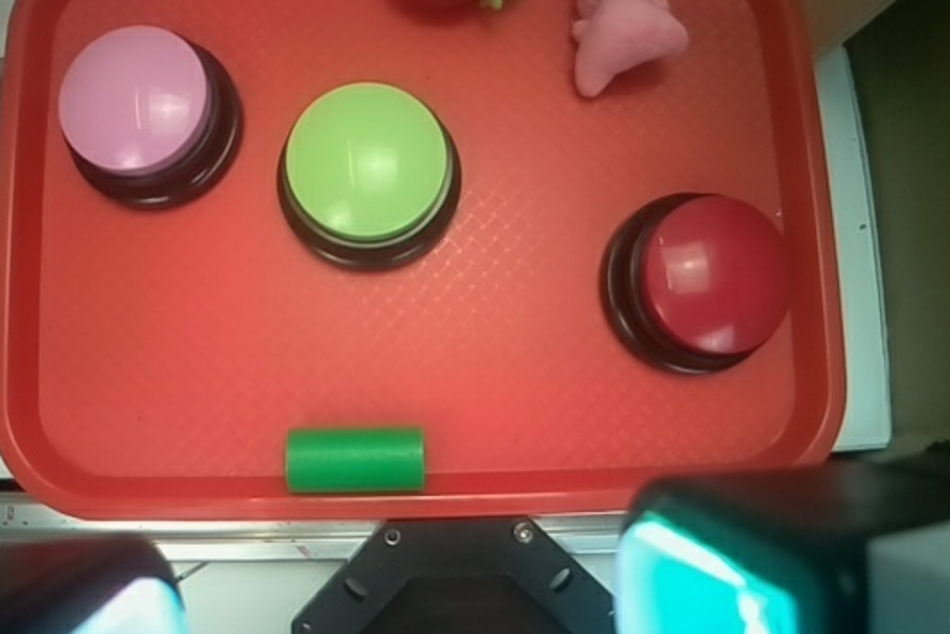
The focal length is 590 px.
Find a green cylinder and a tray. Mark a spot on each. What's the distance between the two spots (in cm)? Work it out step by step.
Green cylinder: pixel (355, 457), depth ≈ 25.5 cm
Tray: pixel (45, 457), depth ≈ 27.3 cm
Gap across the image ≈ 15.0 cm
Depth gap = 27.3 - 25.5 = 1.8 cm
Total distance = √(gap across the image² + depth gap²) = √(15.0² + 1.8²) = 15.1 cm
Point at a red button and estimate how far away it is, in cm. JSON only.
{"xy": [712, 276], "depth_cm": 25.5}
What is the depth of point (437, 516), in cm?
27.0
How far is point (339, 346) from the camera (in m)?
0.29
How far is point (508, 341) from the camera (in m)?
0.29
